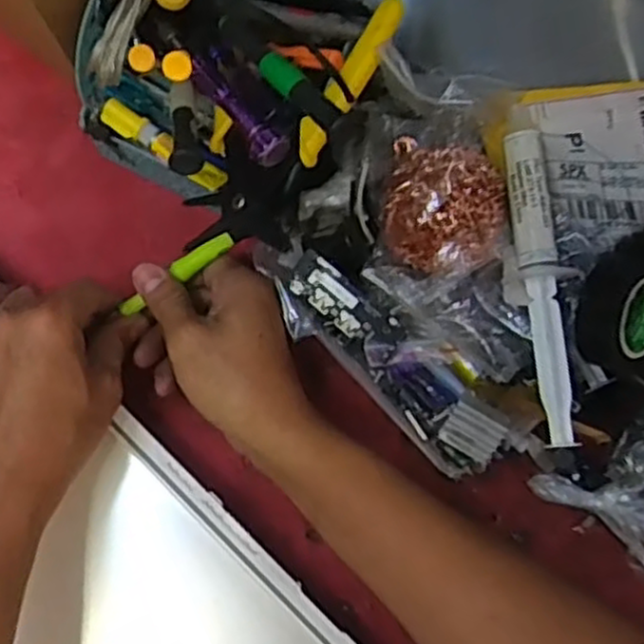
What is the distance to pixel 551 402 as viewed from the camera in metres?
0.358

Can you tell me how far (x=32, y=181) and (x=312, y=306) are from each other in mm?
204

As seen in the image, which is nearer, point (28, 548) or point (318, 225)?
point (28, 548)

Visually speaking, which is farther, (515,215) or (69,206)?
(69,206)

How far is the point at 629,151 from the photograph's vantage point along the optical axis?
34.8cm

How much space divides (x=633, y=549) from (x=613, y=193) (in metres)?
0.192

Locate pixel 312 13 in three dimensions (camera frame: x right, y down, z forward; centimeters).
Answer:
(-0.5, -14.9, 36.3)

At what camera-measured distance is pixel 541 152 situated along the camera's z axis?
14.69 inches

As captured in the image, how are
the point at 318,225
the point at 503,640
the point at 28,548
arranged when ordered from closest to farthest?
1. the point at 28,548
2. the point at 503,640
3. the point at 318,225

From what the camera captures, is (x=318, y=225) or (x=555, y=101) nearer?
(x=555, y=101)

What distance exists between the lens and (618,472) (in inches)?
16.78

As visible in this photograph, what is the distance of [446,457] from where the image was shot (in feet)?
1.313

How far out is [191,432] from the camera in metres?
0.431

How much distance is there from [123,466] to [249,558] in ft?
0.272

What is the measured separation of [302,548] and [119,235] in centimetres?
21.6

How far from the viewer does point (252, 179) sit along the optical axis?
0.364 meters

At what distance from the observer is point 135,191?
0.466m

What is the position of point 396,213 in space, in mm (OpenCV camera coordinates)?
(35, -52, 364)

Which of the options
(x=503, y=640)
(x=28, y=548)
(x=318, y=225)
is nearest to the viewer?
(x=28, y=548)

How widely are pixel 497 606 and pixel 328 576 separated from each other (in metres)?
0.098

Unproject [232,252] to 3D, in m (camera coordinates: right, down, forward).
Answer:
(-0.051, -0.039, 0.427)

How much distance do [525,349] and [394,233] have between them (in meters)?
0.082

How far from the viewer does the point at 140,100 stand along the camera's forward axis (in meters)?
0.421
